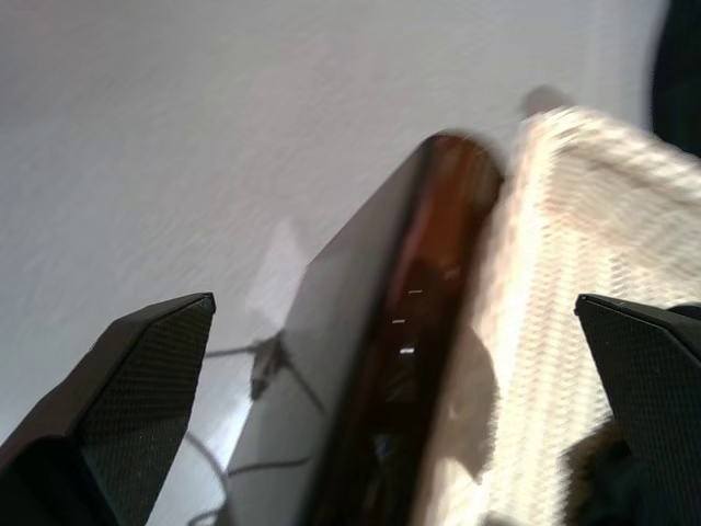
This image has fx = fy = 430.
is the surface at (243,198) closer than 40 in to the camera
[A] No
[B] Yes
B
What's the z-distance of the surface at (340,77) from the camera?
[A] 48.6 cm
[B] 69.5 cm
B
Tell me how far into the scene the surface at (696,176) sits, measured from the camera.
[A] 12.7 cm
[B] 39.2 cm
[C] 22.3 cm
C
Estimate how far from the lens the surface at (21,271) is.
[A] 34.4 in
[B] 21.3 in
B
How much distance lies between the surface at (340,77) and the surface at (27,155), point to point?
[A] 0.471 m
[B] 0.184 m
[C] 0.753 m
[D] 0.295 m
A
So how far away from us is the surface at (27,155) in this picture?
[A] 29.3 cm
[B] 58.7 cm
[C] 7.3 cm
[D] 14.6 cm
B
